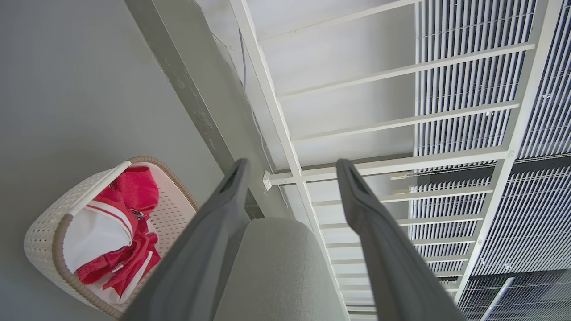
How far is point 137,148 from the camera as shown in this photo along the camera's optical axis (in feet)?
1.712

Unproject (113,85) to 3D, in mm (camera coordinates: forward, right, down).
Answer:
(485, -393, -154)

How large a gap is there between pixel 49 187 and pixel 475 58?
1.102 metres

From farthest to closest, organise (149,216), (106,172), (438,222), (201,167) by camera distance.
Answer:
(438,222) → (201,167) → (149,216) → (106,172)

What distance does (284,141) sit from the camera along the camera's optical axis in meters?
0.892

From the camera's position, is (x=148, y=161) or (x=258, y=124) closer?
(x=148, y=161)

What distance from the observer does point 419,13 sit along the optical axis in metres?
0.659

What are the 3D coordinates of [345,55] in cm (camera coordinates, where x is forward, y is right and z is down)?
(91.0, 25.0, -41.2)

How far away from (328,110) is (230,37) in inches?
21.15

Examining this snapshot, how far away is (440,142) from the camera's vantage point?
0.880 meters

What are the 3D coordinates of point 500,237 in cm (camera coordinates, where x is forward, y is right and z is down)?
(115.4, 120.1, 47.4)

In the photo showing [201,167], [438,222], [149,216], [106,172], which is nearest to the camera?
[106,172]

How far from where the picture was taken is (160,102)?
0.612 m

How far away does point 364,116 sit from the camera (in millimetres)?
1054

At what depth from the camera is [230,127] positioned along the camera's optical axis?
824 mm

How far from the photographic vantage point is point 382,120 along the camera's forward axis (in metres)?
1.043

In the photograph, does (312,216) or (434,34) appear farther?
(312,216)

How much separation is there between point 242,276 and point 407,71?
0.789 meters

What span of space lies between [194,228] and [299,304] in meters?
0.596

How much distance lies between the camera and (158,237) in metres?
0.532

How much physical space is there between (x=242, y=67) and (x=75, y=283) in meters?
0.869

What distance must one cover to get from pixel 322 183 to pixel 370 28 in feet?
2.633
